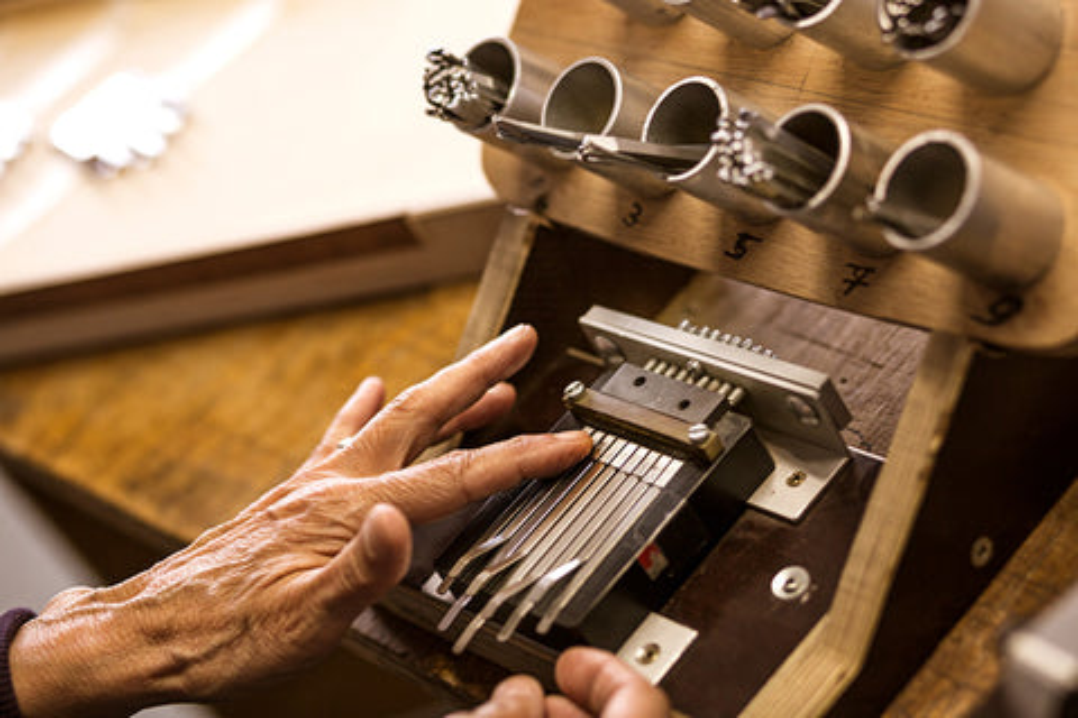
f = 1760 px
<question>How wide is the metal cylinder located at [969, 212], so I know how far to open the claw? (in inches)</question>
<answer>My estimate is 1.5 inches.</answer>
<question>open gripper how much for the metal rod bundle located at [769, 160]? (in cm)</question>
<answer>Roughly 2.4 centimeters.</answer>
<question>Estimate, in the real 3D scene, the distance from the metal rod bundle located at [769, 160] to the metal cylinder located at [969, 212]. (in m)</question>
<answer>approx 0.075 meters</answer>
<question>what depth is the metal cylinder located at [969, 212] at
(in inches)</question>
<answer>22.3 inches or so.</answer>
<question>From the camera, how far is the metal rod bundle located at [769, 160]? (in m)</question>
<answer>The depth is 0.609 meters.</answer>
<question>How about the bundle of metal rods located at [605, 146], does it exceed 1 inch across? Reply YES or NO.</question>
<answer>NO</answer>
